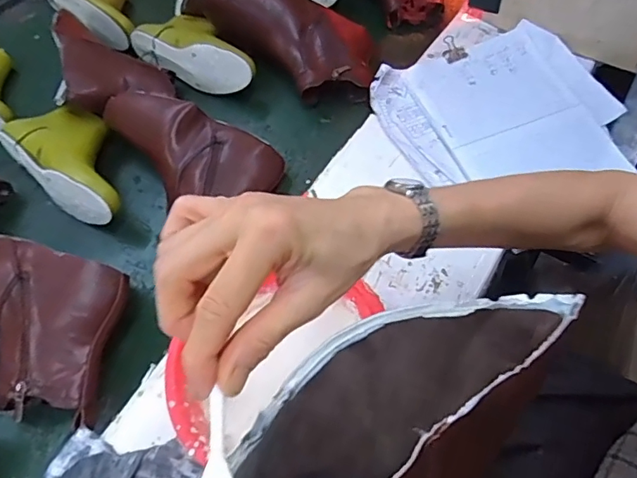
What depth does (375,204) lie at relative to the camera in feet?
1.003

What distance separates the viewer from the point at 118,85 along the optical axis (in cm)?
69.6

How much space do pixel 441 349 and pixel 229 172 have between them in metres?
0.395

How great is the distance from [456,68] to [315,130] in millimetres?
227

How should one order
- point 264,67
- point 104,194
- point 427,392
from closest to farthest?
point 427,392 < point 104,194 < point 264,67

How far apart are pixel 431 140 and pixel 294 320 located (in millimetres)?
435

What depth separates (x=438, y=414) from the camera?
0.974 ft

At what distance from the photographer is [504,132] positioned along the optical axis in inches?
24.71

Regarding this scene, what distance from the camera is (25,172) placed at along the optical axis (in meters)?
0.719

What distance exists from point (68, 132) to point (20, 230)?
0.140 metres

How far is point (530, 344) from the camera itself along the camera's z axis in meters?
0.289

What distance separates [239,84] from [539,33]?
0.457 m

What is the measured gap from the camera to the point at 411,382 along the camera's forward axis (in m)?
0.305

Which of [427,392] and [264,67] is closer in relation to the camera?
[427,392]

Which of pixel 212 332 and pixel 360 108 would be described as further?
pixel 360 108

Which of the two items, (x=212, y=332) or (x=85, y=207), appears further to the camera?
(x=85, y=207)

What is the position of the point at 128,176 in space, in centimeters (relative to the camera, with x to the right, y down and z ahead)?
(-26.0, -9.0, 71.6)

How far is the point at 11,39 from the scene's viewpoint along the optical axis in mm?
903

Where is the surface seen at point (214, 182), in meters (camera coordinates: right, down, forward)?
(-0.127, -0.073, 0.631)

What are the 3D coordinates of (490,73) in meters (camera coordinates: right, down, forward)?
(0.248, -0.239, 0.672)

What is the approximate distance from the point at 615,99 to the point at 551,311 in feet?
1.621

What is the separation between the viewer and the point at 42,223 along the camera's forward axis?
0.694 meters

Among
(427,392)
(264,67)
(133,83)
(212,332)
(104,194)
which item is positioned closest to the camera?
(212,332)
